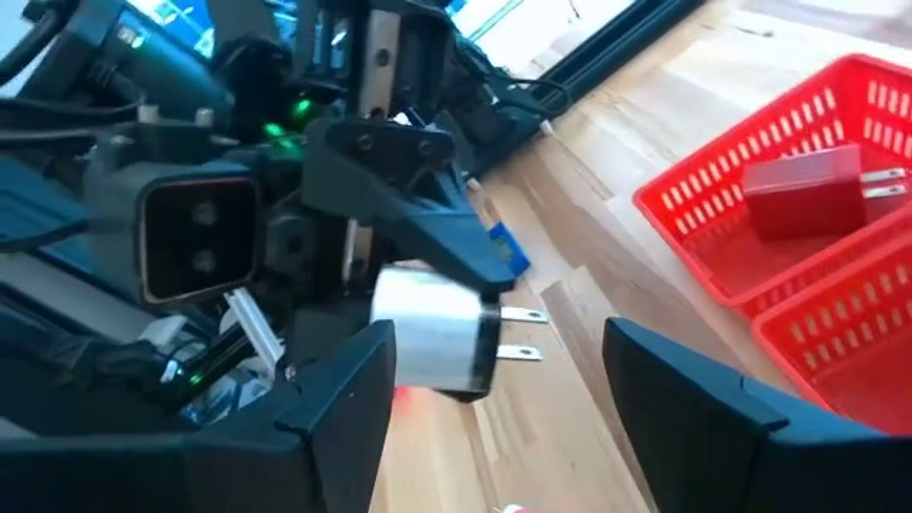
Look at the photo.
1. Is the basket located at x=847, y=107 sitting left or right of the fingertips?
From what I can see, right.
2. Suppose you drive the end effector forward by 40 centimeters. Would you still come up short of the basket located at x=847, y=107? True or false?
False
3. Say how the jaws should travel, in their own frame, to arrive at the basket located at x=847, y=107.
Move 23.3 centimeters right, 4.2 centimeters up and 21.0 centimeters forward.
